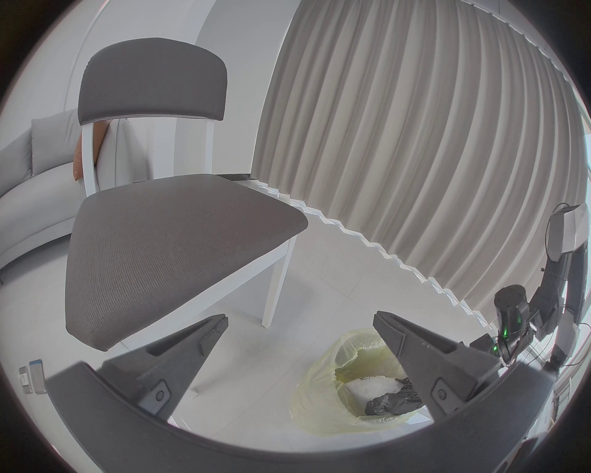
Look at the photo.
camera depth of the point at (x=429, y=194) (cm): 94.8
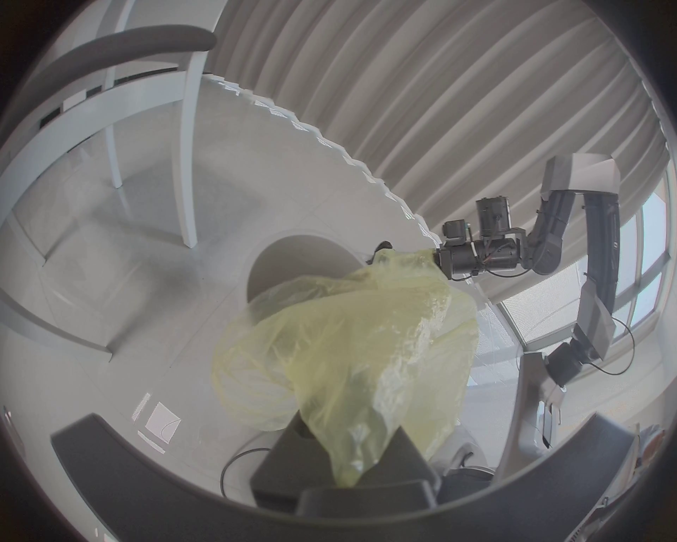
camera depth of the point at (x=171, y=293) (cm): 32.5
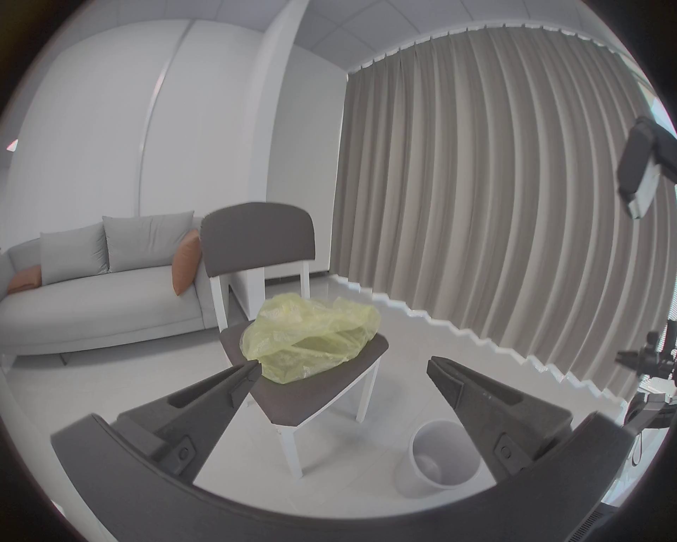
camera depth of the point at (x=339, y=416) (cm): 65.0
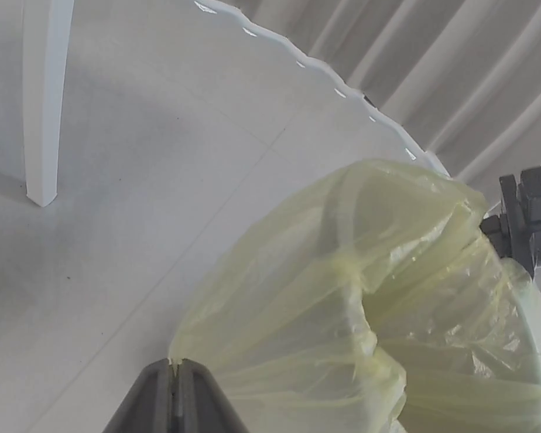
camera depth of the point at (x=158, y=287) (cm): 31.5
